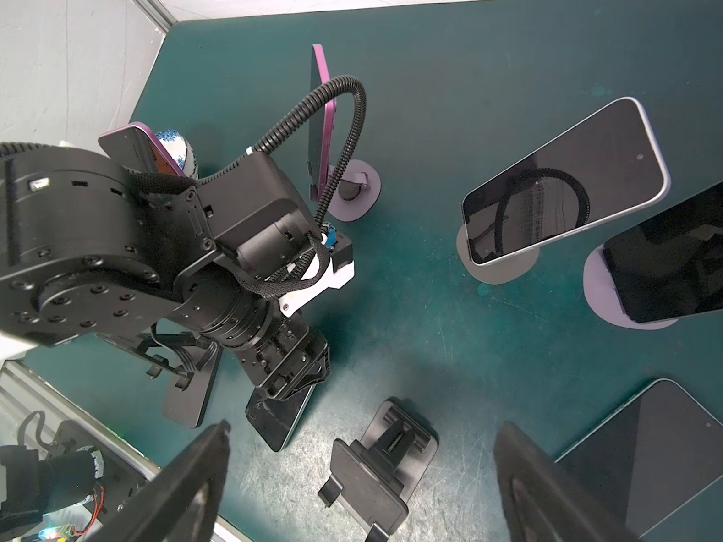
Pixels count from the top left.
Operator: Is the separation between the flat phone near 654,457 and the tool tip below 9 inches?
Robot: nope
